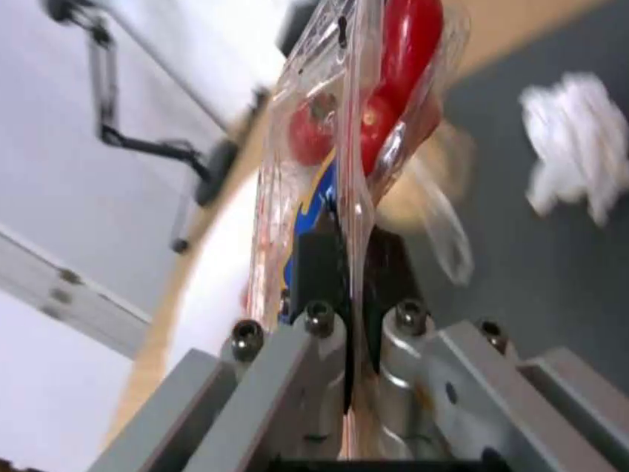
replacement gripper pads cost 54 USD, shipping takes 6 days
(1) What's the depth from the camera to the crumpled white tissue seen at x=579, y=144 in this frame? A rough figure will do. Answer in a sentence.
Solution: It's about 26 centimeters away.
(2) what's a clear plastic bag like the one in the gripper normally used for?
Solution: holding or carrying items
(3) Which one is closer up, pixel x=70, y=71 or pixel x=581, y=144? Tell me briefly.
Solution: Pixel x=581, y=144.
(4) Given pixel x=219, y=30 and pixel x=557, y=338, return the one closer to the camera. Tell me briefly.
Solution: Pixel x=557, y=338, I think.
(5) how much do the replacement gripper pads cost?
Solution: 54 USD
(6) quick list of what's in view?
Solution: gripper, clear plastic bag with red items, crumpled white item, dark mat, black jointed arm
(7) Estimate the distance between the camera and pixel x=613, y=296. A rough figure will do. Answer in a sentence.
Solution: The camera is 24 centimeters from pixel x=613, y=296.
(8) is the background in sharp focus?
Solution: No, the background is noticeably blurry.
